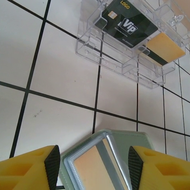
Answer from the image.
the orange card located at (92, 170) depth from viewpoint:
20 centimetres.
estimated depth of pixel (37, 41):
19 centimetres.
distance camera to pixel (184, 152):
39 centimetres.
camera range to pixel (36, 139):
17 centimetres.
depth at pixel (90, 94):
23 centimetres.
